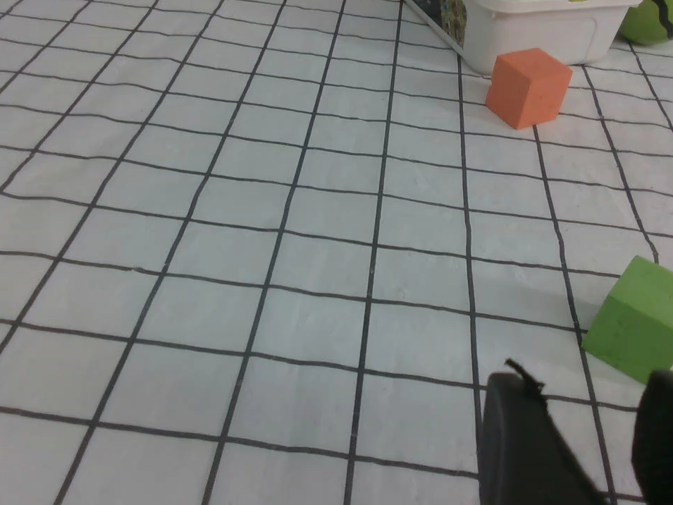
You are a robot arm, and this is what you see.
[request] between the green cube at <649, 318> and the white tablecloth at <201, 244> which is further from camera
[reply] The white tablecloth.
[request] Looking at the orange cube at <528, 85>, how wide is it in centimeters? No need to be exact.
[reply] Roughly 5 cm.
[request] Any idea how far the white box at <539, 29> is from the orange cube at <528, 85> in centimeters? No need to be exact.
[reply] Roughly 7 cm.
